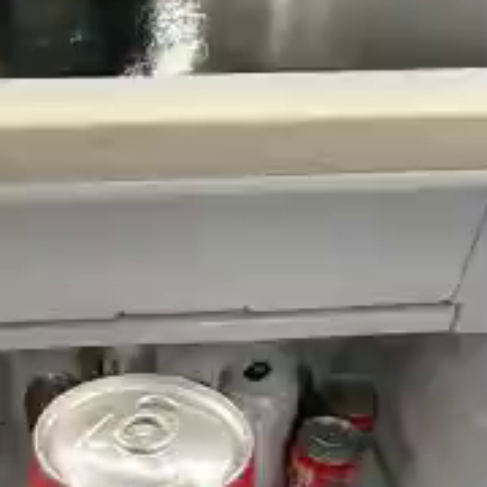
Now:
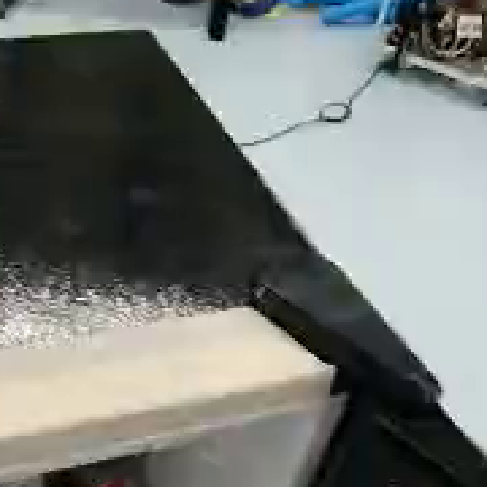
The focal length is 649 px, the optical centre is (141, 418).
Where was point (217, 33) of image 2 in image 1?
hidden
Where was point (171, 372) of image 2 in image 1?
out of view
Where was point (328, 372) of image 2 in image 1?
out of view
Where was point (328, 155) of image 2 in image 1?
out of view
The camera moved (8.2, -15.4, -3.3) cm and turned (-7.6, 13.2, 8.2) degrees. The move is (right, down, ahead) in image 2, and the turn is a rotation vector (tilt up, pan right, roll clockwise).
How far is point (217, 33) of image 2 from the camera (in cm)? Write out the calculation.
In image 1: hidden, so can't triangulate
Depth ≈ 260.2 cm
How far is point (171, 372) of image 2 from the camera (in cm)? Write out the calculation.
In image 1: out of view, so can't triangulate
Depth ≈ 28.4 cm
